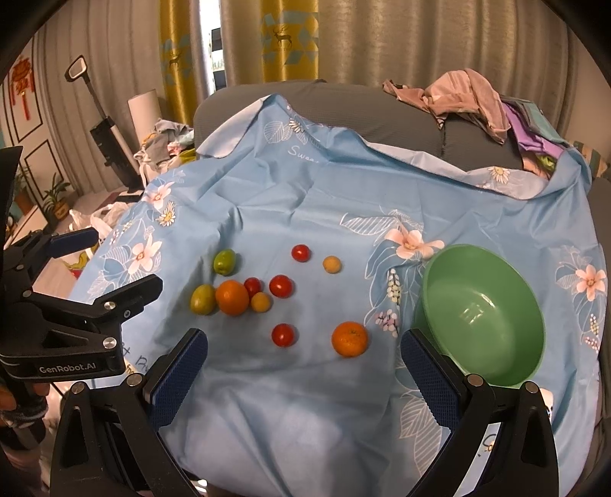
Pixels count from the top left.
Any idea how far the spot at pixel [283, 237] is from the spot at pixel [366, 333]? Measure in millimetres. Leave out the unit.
219

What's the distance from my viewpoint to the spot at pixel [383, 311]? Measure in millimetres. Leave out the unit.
281

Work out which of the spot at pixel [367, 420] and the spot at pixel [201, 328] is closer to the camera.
spot at pixel [367, 420]

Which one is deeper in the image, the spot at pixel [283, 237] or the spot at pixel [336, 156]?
spot at pixel [336, 156]

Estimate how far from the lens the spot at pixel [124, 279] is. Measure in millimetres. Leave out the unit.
336

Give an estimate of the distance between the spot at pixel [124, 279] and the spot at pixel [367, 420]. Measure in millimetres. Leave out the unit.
436

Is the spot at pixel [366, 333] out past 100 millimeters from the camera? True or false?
true

